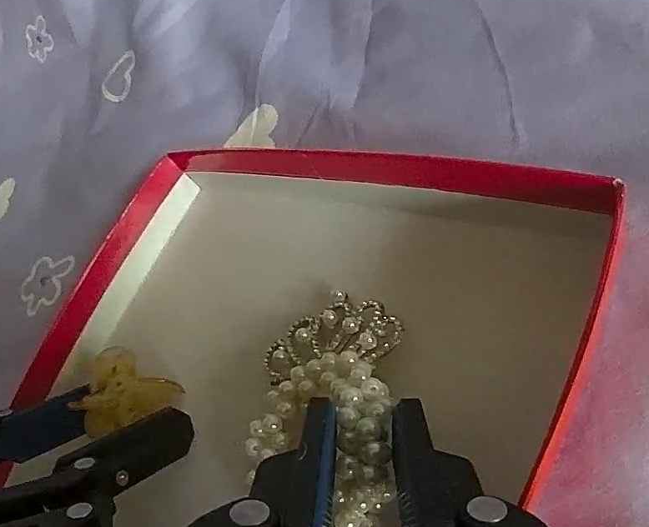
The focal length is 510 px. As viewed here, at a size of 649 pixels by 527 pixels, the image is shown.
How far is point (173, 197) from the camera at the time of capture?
0.250 metres

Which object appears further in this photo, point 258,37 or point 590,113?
point 258,37

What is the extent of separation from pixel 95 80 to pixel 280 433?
0.313 meters

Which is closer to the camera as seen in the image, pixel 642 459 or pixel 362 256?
pixel 642 459

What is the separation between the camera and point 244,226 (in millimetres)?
219

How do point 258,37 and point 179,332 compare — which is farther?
point 258,37

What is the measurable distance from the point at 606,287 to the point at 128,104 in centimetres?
30.0

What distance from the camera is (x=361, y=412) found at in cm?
12.4

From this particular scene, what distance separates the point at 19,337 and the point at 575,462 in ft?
0.916

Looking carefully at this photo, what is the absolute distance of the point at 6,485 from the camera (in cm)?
19.8

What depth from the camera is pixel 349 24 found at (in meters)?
0.238

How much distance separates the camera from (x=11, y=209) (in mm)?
336

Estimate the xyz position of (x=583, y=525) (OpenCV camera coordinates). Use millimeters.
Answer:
(62, 63, 101)

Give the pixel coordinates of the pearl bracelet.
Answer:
[343,376]

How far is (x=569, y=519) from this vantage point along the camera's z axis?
0.104 m

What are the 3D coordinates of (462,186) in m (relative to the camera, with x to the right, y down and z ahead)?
(0.043, -0.025, 0.157)

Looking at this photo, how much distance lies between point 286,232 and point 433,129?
69 mm

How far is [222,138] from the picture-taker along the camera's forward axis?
0.852ft
